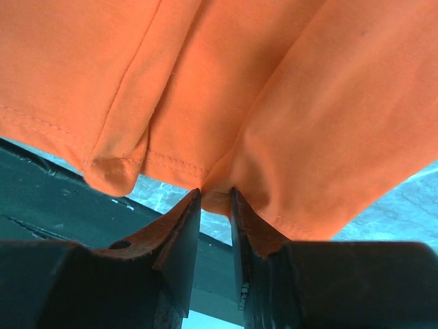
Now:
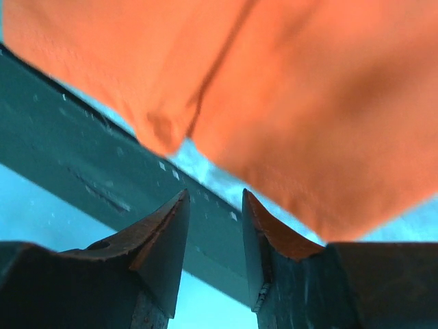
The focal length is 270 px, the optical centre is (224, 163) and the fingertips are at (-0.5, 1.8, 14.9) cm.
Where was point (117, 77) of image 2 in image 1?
[57, 124]
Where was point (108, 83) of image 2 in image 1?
[48, 132]
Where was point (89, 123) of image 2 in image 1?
[27, 168]
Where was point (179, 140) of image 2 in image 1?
[133, 179]
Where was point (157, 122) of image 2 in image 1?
[106, 164]
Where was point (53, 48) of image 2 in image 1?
out of view
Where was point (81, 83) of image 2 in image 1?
[17, 133]
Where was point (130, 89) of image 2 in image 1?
[72, 135]
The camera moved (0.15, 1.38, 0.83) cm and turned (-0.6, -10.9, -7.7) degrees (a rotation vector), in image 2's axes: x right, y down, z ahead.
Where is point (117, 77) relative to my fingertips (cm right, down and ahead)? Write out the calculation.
Match in image 1: (57, 124)
Lens distortion: small
Without the rotation = (57, 124) rotated by (0.6, 10.9, 7.7) degrees = (127, 108)
Disparity in y = 108 - 77 = 31 px
Pixels from centre = 108 - 163 = -55 px
Depth = (focal length * move down - pixels from centre * move ahead) / disparity = (270 * 1.38 - (-55) * 0.83) / 31 = (372.6 - (-45.65)) / 31 = 418.25 / 31 = 13.5 cm
Right of the camera = (x - centre x) * depth / focal length = (117 - 224) * 13.5 / 270 = -5.3 cm
Down from the camera = (y - centre y) * depth / focal length = (77 - 163) * 13.5 / 270 = -4.3 cm
From the fingertips = (right, down, depth) - fingertips = (-5.3, -4.3, 13.5) - (-0.5, 1.8, 14.9) = (-4.8, -6.1, -1.4) cm
Between the fingers? no
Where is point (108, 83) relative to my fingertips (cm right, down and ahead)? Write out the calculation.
Match in image 1: (48, 132)
Lens distortion: small
Without the rotation = (48, 132) rotated by (0.6, 10.9, 7.7) degrees = (119, 114)
Disparity in y = 114 - 83 = 31 px
Pixels from centre = 114 - 163 = -49 px
Depth = (focal length * move down - pixels from centre * move ahead) / disparity = (270 * 1.38 - (-49) * 0.83) / 31 = (372.6 - (-40.67)) / 31 = 413.27 / 31 = 13.3 cm
Right of the camera = (x - centre x) * depth / focal length = (108 - 224) * 13.3 / 270 = -5.7 cm
Down from the camera = (y - centre y) * depth / focal length = (83 - 163) * 13.3 / 270 = -3.9 cm
From the fingertips = (right, down, depth) - fingertips = (-5.7, -3.9, 13.3) - (-0.5, 1.8, 14.9) = (-5.2, -5.7, -1.6) cm
Between the fingers? no
